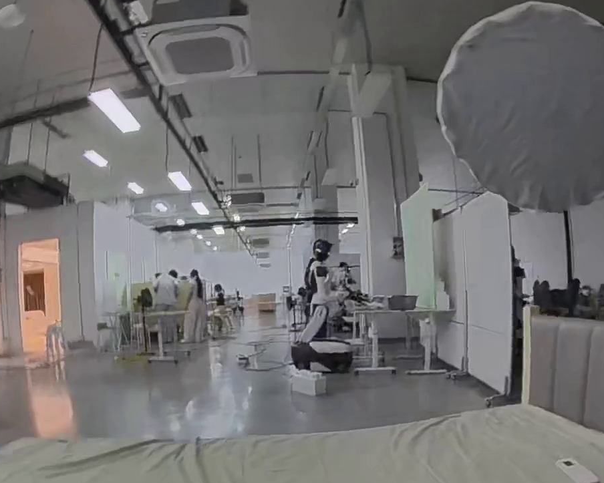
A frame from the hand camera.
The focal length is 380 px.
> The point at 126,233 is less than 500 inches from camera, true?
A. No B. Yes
B. Yes
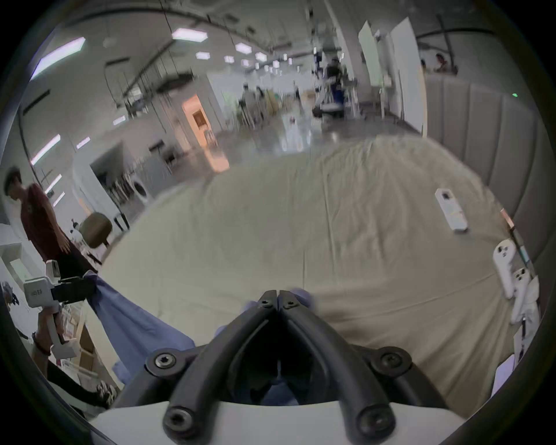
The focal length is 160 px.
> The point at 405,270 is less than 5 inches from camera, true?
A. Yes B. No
B. No
